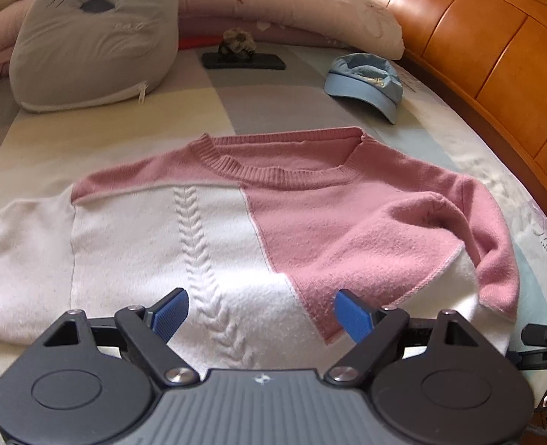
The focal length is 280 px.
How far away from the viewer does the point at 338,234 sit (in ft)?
0.85

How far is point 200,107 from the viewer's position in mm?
354

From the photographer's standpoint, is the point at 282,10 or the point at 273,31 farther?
the point at 273,31

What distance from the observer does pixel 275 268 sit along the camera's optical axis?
0.22 metres

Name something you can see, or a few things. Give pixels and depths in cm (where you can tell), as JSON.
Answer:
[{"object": "grey cushion", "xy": [93, 38], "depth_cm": 28.1}, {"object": "sweater", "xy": [228, 214], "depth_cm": 24.9}, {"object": "bed", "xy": [198, 106], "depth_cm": 35.5}, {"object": "blue cap", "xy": [364, 81], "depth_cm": 46.1}, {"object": "wooden headboard", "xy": [489, 49]}]

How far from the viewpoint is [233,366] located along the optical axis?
0.16 m

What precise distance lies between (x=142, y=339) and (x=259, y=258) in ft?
0.52

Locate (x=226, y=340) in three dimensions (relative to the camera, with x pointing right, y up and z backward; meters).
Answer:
(-0.030, -0.076, -0.166)

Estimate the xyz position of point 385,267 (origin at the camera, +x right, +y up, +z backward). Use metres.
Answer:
(0.074, -0.029, -0.171)

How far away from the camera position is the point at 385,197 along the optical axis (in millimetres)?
308

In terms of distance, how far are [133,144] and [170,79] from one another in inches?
7.18

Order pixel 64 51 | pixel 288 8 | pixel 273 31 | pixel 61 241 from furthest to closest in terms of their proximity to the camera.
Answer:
1. pixel 273 31
2. pixel 288 8
3. pixel 64 51
4. pixel 61 241

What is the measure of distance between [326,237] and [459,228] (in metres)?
0.14

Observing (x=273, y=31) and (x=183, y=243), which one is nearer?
(x=183, y=243)

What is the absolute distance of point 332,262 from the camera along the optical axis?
19.7 centimetres

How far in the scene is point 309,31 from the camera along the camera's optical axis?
617 millimetres

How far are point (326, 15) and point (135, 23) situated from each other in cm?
48.6

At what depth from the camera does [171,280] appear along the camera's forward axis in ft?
0.65
